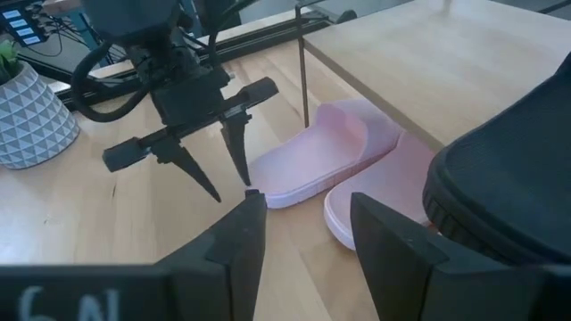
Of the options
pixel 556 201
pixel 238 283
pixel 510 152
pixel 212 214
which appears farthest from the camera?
pixel 212 214

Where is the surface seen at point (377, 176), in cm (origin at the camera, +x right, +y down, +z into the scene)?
(10.2, 1.8, 32.0)

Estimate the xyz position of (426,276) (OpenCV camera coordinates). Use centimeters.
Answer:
(3.0, 2.5, 6.1)

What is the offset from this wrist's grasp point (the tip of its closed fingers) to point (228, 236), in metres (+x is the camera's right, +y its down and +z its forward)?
(-0.024, 0.000, -0.040)

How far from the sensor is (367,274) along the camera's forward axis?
0.092 meters

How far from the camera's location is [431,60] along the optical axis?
24.3 centimetres

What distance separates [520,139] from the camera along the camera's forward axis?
131 millimetres

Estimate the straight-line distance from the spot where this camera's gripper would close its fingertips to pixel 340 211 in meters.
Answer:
0.187

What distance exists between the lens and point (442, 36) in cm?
27.0

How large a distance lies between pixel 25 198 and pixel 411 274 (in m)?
0.534

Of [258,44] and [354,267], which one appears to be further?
[258,44]

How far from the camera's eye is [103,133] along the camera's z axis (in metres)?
0.507

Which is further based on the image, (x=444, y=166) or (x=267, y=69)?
(x=267, y=69)

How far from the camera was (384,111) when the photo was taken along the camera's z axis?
0.703 feet

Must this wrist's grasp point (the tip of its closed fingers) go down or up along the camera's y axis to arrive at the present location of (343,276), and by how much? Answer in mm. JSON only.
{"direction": "down", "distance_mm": 89}

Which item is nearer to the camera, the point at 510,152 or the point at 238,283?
the point at 238,283

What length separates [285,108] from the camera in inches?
18.49

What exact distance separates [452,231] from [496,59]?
195 millimetres

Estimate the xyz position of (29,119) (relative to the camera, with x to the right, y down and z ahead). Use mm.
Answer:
(-386, -61, 434)

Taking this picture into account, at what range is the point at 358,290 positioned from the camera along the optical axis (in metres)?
0.255

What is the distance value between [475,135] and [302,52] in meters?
0.238

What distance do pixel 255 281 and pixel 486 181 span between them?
95 millimetres

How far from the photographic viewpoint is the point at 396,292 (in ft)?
0.242

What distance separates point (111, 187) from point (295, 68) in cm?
37.6

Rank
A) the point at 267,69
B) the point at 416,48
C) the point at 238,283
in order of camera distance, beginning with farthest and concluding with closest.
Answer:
the point at 267,69 → the point at 416,48 → the point at 238,283

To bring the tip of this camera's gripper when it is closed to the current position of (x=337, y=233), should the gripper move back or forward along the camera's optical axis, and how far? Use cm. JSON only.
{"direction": "forward", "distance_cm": 16.9}

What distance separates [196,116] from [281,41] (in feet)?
1.533
